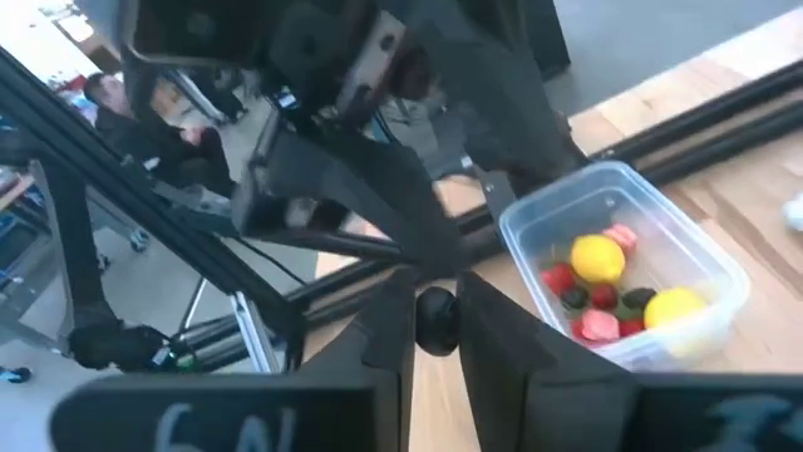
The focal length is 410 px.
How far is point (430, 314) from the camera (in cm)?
9.7
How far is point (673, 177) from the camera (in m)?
0.41
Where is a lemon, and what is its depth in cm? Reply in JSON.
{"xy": [597, 255], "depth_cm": 36.2}
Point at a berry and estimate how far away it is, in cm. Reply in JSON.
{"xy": [604, 290], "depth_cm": 35.3}
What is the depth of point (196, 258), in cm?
45.5
